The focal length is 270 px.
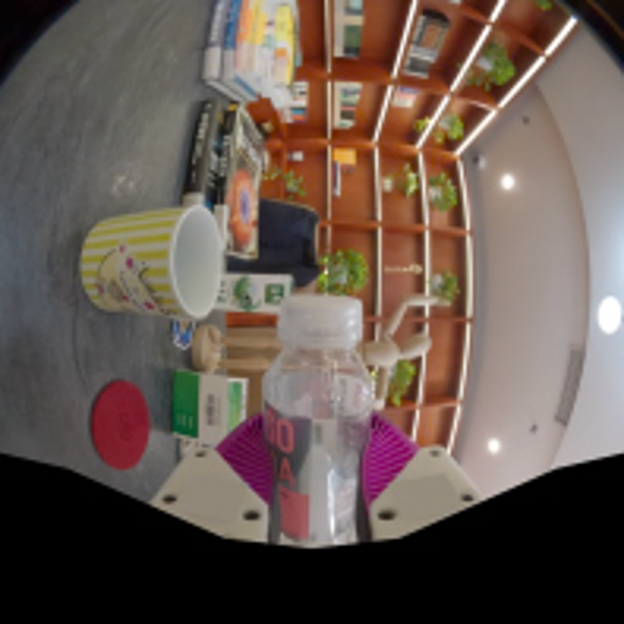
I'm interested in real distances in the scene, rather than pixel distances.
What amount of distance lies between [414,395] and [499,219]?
181.4cm

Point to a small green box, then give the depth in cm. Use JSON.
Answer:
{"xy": [187, 404], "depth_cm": 28.1}

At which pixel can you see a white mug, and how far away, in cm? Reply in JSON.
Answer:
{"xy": [156, 260], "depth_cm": 13.5}

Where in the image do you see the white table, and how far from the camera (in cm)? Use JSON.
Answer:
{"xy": [156, 351], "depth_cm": 25.9}

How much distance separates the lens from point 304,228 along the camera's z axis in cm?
95.4

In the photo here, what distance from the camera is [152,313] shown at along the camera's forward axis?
162mm

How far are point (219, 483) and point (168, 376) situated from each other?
250mm

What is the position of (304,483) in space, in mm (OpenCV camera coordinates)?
(-3, 69, 94)

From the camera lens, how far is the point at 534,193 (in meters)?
1.366

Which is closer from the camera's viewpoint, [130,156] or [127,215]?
[127,215]

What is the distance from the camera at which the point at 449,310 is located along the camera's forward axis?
2.367m

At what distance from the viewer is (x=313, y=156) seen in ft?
7.593

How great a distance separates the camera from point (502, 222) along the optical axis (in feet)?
6.068

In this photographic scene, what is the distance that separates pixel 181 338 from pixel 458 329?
261.2 centimetres

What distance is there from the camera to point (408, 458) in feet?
0.295

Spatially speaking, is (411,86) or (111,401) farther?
(411,86)

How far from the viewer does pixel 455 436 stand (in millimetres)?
2388

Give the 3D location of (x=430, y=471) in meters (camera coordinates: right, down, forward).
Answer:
(0.042, 0.057, 0.079)

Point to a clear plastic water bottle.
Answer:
(316, 420)

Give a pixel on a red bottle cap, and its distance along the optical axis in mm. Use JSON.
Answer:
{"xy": [121, 420], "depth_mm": 184}

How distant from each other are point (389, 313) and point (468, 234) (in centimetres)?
106.2

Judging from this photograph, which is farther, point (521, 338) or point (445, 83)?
point (521, 338)
